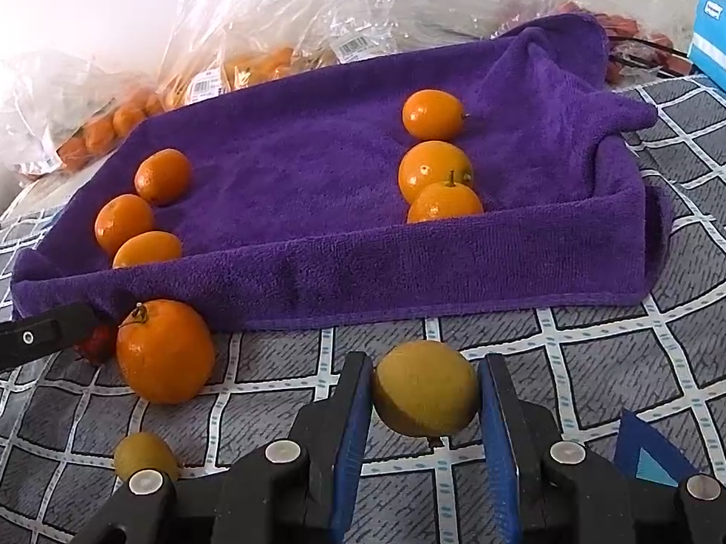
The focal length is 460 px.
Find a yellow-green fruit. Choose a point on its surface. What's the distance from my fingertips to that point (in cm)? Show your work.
Where the fingertips would meet: at (428, 376), depth ≈ 12.9 cm
Yellow-green fruit: at (422, 386), depth ≈ 10.4 cm
Ahead = object depth − fingertip depth = 10.4 − 12.9 = -2.5 cm
Right of the fingertips ≈ -0.2 cm
Down from the fingertips ≈ -0.5 cm
Straight-line distance = √(ahead² + right² + down²) = √((-2.5)² + (-0.2)² + (-0.5)²) = 2.6 cm
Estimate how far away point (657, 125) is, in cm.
24.9
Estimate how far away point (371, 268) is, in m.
0.164
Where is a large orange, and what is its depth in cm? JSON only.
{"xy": [164, 339], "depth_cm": 14.9}
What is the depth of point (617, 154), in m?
0.175
